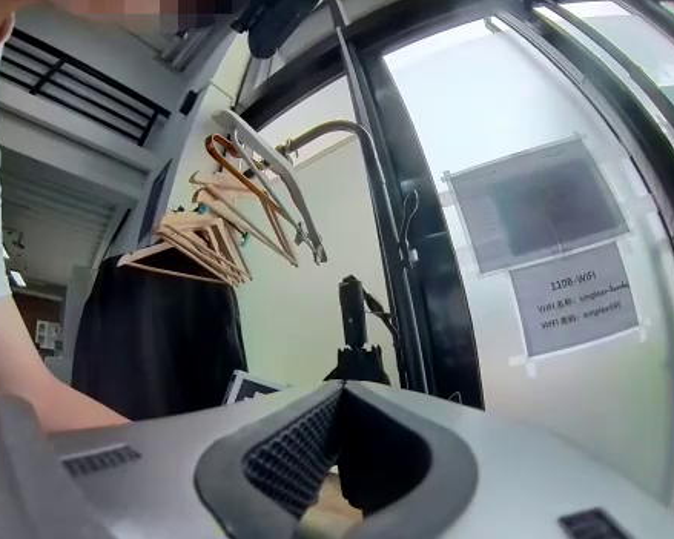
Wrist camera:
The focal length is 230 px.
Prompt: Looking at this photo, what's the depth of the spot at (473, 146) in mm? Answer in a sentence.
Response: It's about 564 millimetres away.

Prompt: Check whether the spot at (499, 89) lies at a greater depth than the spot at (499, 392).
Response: Yes

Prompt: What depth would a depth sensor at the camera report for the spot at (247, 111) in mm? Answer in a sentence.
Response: I'd estimate 1263 millimetres.

